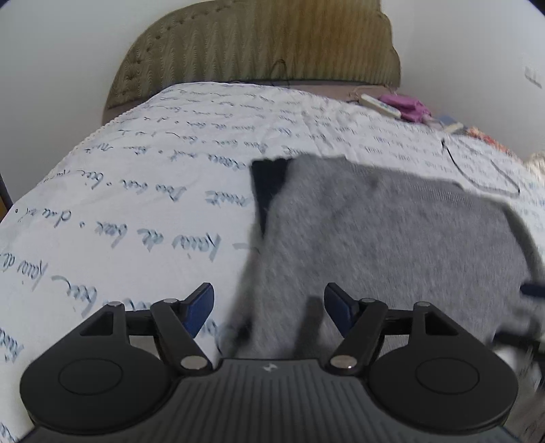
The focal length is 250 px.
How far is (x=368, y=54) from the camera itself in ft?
4.135

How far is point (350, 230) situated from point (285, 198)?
0.061m

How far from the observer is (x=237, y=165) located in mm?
299

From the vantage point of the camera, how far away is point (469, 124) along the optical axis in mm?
1456

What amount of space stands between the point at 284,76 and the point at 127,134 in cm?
89.5

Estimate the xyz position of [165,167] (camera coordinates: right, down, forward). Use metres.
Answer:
(-0.119, -0.068, 0.269)

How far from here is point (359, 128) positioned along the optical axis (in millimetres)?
482

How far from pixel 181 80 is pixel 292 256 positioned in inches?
31.02

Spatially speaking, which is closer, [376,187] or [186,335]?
[186,335]

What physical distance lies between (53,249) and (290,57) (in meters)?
1.114

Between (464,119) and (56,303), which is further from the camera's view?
(464,119)

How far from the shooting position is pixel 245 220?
0.748ft

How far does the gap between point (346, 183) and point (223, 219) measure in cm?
12.2

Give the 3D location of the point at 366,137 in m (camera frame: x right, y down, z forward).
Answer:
(0.187, -0.172, 0.448)

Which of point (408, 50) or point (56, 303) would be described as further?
point (408, 50)

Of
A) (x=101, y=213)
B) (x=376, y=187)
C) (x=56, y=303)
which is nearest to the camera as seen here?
(x=56, y=303)

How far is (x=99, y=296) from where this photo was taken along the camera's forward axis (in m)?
0.146

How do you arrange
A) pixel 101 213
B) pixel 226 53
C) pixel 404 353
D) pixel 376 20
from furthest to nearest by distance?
1. pixel 376 20
2. pixel 226 53
3. pixel 101 213
4. pixel 404 353

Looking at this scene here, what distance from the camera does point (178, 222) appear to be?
0.213 metres

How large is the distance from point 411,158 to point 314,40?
3.008 feet

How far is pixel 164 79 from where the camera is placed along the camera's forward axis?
0.664 meters

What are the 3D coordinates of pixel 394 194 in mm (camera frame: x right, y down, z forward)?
(132, -34, 246)

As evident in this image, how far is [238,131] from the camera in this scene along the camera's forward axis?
385 mm
